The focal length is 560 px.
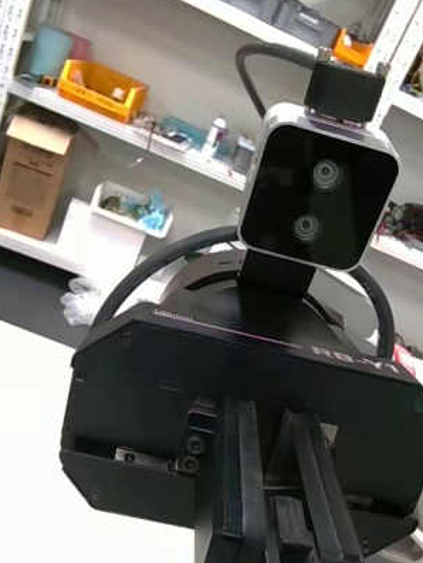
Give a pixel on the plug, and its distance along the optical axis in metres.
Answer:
(290, 552), 0.109 metres

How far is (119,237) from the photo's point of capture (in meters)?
2.53

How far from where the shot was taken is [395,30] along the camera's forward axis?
2.18m

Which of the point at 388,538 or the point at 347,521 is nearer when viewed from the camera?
the point at 347,521

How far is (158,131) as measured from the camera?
248.5 cm

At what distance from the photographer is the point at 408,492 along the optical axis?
0.17 meters

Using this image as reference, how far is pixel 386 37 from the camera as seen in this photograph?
2.19 m

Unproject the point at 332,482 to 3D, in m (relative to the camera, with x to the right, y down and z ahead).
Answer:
(0.029, 0.049, 0.130)

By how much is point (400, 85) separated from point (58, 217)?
1611 millimetres

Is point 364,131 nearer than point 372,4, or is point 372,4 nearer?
point 364,131

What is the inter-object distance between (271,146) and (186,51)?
8.339 ft

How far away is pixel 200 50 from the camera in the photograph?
2.52m

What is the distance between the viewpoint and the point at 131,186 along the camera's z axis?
105.17 inches

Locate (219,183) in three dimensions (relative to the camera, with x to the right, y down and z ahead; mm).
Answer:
(39, -447, 2640)

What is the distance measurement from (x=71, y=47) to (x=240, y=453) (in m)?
2.63

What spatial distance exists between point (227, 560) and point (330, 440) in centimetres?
6.6

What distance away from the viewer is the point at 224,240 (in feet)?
0.71
